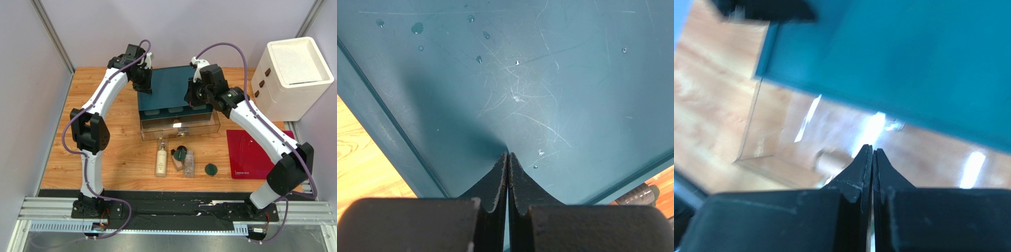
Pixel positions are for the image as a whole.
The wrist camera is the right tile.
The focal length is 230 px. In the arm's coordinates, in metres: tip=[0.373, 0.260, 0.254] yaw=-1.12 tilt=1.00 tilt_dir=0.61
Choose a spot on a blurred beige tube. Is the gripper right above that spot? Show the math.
Blurred beige tube: pixel (826, 160)
Going straight down, the gripper lands at: (911, 148)
Error right in the picture ~ -0.121 m
Error up in the picture ~ -0.017 m
Picture right, in the arm's axes = (cos(yaw), sin(yaw)) = (cos(-1.12), sin(-1.12)) = (0.436, -0.900)
Picture up, in the arm's axes = (-sin(yaw), cos(yaw)) = (0.900, 0.436)
Move = error right * picture right + error up * picture up = -0.121 * (0.436, -0.900) + (-0.017) * (0.900, 0.436) = (-0.068, 0.101) m
New position = tip + move = (0.373, 0.260) + (-0.068, 0.101) = (0.305, 0.361) m
Distance to move = sqrt((-0.068)**2 + 0.101**2) = 0.122 m
Lined up (within 0.02 m)? 0.122 >= 0.02, so no
